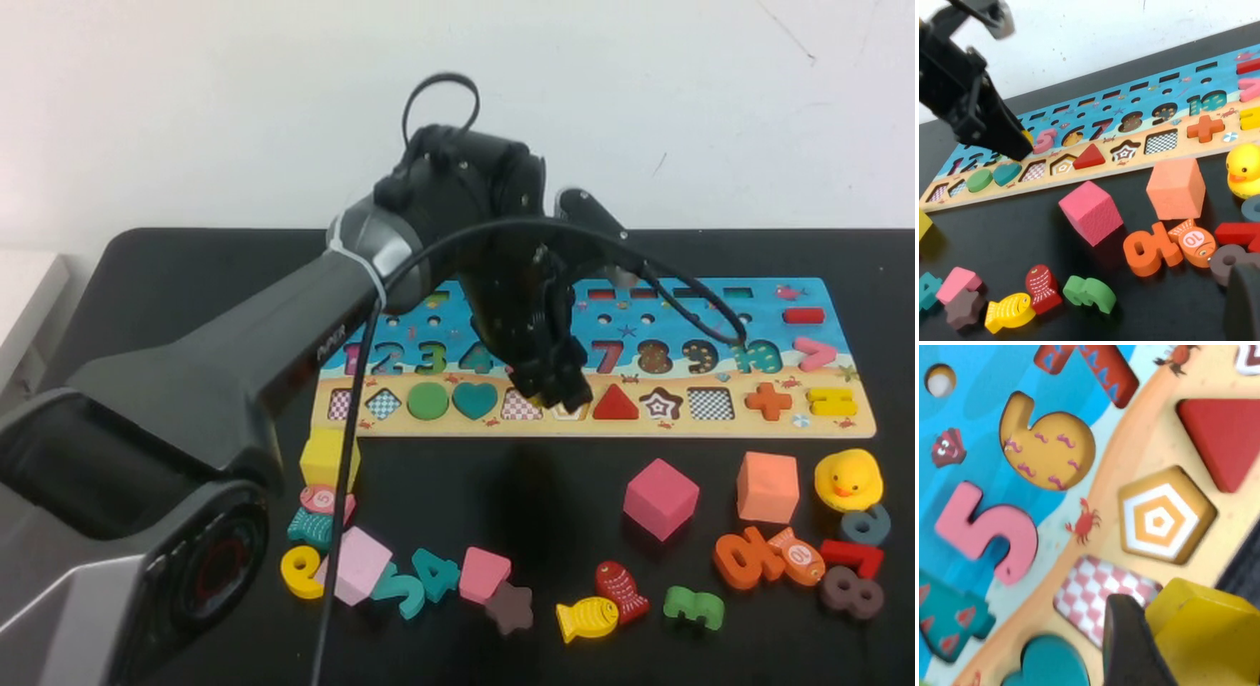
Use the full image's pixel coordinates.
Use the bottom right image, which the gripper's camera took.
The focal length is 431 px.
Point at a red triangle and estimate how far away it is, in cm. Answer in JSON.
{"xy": [1232, 426], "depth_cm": 15.1}
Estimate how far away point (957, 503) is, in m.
0.159
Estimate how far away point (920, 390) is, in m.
0.165
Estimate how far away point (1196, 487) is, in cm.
15.9
